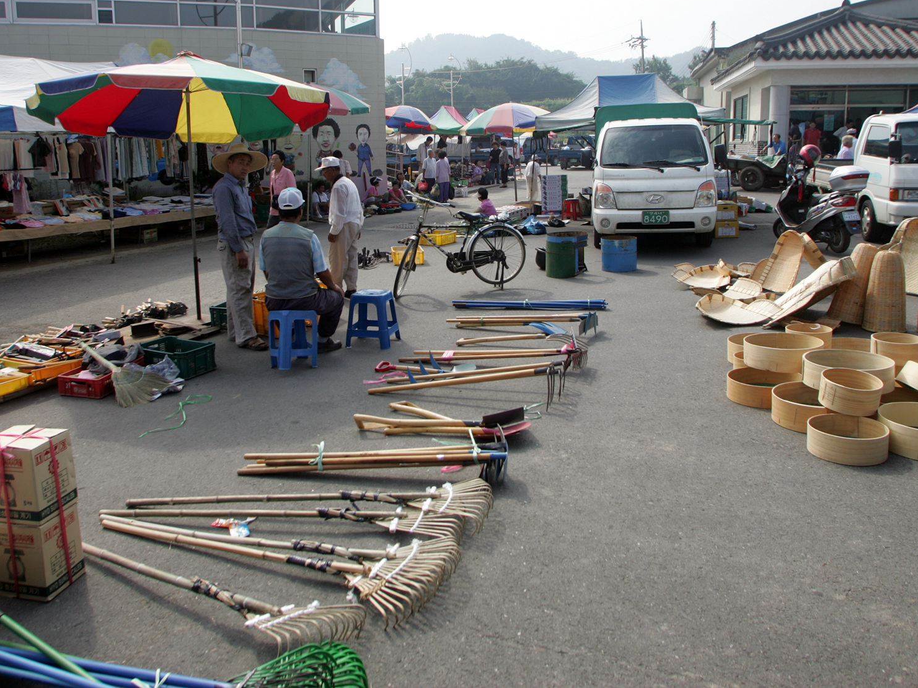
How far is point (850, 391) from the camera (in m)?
4.37
